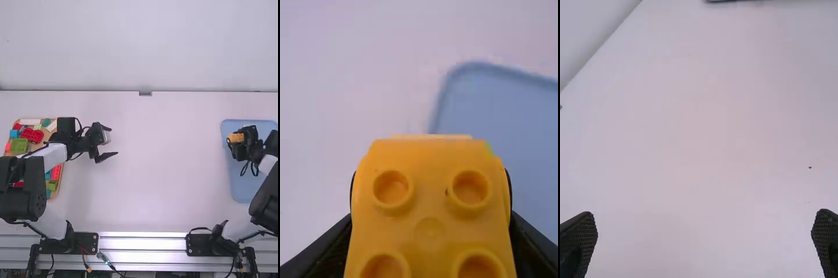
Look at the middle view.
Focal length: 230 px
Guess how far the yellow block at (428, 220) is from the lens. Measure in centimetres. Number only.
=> 6.3
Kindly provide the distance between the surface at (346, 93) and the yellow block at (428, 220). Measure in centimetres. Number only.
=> 17.7
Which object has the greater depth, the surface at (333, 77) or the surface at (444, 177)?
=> surface at (333, 77)
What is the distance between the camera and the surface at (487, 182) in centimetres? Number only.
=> 6.6
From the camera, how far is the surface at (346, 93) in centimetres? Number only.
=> 21.3
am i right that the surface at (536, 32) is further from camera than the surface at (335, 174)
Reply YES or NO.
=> YES.
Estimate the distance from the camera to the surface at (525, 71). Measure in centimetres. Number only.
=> 22.0
